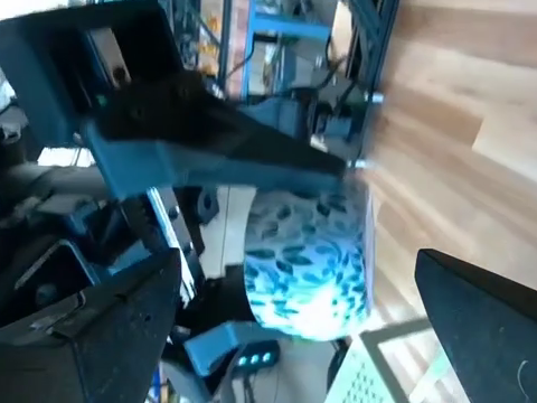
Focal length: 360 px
I need to line up with the blue-patterned candle at (307, 263). How far sideways? No need to be exact.
left by 1 mm
So how far away from us is the blue-patterned candle at (307, 263) in this picture?
A. 209 mm B. 402 mm C. 109 mm
C
